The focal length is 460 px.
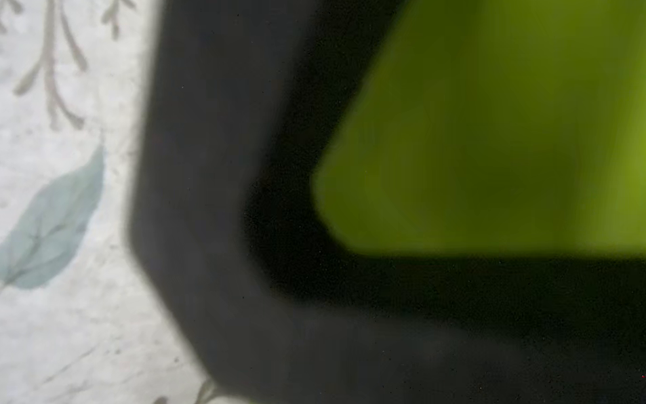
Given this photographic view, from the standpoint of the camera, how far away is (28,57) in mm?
91

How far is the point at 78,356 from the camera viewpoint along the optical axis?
3.91 inches

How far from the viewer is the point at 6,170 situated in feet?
0.304

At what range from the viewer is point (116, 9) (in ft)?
0.308

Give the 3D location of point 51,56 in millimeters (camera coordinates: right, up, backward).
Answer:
(-47, 24, -92)

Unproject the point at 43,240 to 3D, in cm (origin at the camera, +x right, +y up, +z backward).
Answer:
(-5.0, -0.7, -9.6)

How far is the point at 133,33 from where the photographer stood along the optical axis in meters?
0.095

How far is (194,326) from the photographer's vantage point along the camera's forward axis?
0.093 meters

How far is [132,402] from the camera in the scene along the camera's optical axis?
0.103 m

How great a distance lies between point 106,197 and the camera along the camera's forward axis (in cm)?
9.7

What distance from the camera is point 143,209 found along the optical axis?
0.094m
